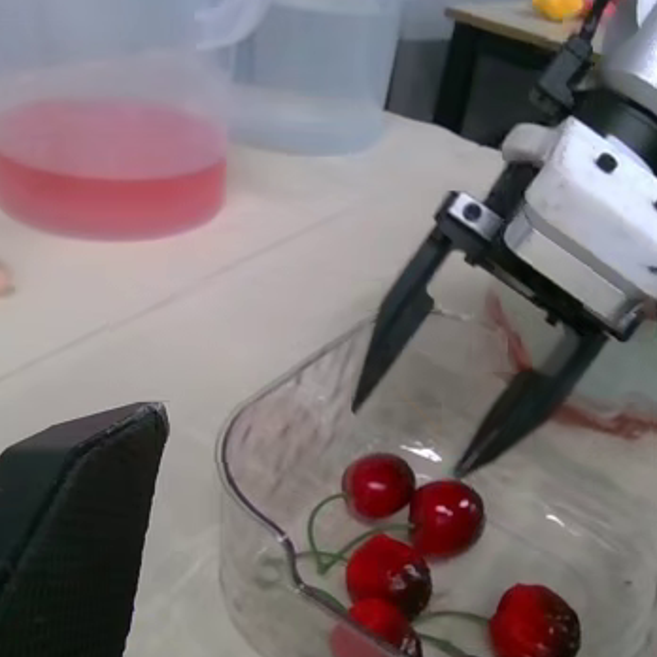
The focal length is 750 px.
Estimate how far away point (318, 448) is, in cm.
33.4
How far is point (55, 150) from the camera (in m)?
0.451
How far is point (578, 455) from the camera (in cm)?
37.0
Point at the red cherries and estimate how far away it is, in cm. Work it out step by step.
Location: (444, 516)
Endpoints: (447, 480), (447, 557)
Apparent size = 557 - 480 = 77 px
Actual size ≈ 3.0 cm
Depth = focal length × actual size / apparent size = 750 × 3.0 / 77 = 29.2 cm
